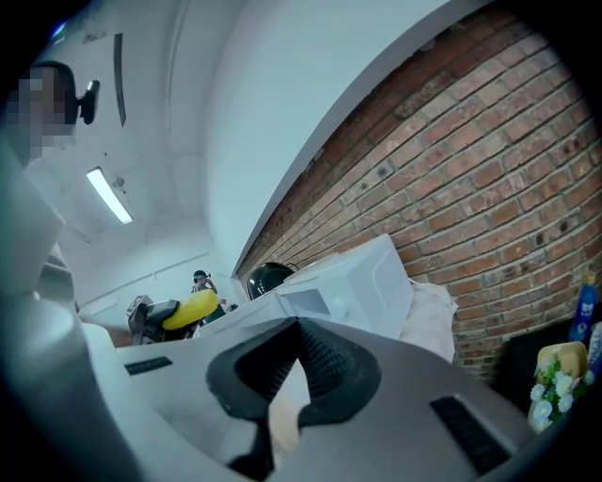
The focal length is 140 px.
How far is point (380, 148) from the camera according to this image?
387 millimetres

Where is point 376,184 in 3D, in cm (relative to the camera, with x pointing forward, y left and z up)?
(44.6, -26.7, 20.9)

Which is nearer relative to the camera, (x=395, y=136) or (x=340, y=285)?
(x=340, y=285)

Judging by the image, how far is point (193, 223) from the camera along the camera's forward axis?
2.603 m

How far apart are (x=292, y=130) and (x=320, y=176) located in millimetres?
231

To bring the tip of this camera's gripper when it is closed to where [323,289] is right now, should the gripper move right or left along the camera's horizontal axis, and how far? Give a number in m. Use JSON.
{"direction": "right", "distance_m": 0.057}

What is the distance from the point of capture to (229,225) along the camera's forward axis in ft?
4.718

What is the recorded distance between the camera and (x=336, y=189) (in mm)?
572

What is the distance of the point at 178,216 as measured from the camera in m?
2.396

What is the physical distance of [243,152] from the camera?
782 mm

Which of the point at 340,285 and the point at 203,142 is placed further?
the point at 203,142

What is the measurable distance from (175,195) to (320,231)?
2716mm

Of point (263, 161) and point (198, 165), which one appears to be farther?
point (198, 165)

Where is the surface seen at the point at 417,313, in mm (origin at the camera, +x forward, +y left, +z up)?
(335, -352, -209)

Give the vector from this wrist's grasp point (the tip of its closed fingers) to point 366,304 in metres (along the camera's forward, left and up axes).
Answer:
(0.157, -0.140, -0.070)

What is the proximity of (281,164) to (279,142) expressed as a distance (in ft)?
0.315

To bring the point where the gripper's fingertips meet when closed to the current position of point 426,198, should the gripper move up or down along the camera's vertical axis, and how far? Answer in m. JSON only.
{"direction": "up", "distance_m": 0.194}

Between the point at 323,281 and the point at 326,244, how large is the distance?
0.422m

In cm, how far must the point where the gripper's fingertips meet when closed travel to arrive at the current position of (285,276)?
63.1

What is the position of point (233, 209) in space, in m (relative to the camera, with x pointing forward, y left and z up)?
(1.198, 0.612, 0.316)

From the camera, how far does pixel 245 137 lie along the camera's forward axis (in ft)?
2.323

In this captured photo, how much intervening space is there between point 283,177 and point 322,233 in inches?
12.97

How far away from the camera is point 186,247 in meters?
2.404

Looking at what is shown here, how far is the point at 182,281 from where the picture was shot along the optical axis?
7.079ft

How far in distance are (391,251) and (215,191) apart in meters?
1.849

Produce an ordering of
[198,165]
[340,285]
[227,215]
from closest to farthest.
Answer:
1. [340,285]
2. [227,215]
3. [198,165]

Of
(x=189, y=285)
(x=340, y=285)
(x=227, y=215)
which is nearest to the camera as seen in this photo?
(x=340, y=285)
